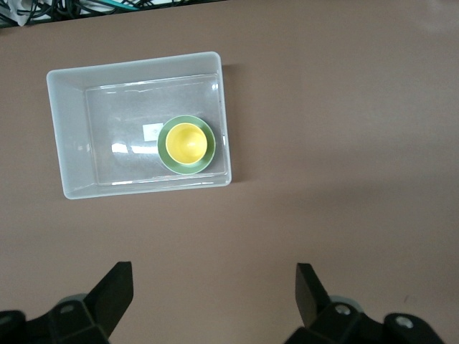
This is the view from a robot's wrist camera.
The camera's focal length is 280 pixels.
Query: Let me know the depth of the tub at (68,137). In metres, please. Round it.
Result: 0.55 m
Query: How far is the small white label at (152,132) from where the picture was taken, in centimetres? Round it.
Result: 61 cm
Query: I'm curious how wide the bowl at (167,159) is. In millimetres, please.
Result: 120 mm
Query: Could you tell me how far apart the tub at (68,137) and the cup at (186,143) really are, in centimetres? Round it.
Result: 23 cm
